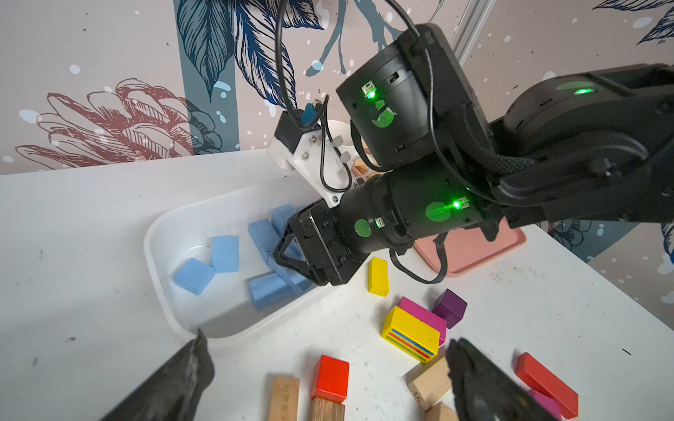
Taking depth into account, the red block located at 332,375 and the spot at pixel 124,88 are 0.457 m apart.
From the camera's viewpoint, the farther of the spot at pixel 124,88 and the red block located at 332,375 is the spot at pixel 124,88.
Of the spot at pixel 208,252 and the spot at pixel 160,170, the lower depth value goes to the spot at pixel 208,252.
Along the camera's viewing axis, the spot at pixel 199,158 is 0.446 m out.
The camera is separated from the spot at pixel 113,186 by 0.353 m.
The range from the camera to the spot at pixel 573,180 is 0.120 m.
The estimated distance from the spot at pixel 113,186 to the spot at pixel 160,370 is 0.398 m.
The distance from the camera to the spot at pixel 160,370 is 0.074 m.
